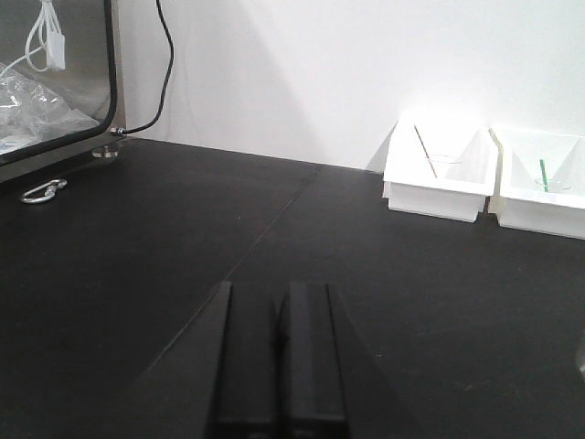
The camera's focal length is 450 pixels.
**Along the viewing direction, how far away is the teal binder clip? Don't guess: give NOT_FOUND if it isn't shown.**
NOT_FOUND

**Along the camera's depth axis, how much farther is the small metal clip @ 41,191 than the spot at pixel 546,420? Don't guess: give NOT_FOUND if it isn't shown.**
about 35.0 centimetres

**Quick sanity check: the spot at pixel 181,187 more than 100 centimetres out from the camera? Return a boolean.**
false

